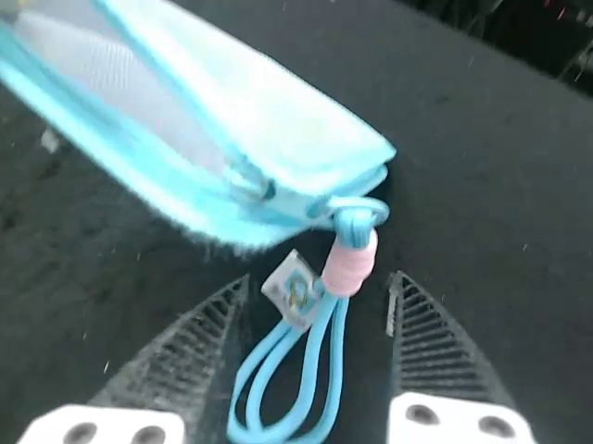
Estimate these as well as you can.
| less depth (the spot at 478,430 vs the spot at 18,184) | the spot at 478,430 |
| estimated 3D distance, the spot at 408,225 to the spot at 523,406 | 0.105 m |
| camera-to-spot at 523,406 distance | 0.197 m |
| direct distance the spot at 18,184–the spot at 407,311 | 0.205 m |
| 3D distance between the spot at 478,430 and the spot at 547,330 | 0.178 m |
